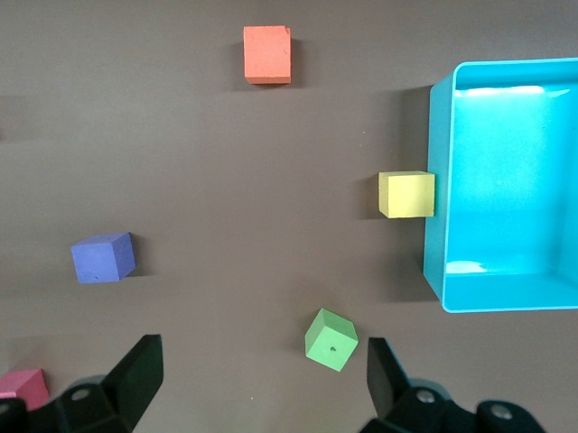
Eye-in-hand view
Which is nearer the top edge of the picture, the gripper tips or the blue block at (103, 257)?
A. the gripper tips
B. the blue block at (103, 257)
B. the blue block at (103, 257)
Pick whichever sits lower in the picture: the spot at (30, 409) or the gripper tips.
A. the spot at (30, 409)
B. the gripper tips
A. the spot at (30, 409)
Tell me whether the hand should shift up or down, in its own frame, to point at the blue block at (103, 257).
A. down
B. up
A. down
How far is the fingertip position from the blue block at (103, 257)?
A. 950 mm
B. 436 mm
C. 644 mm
B. 436 mm
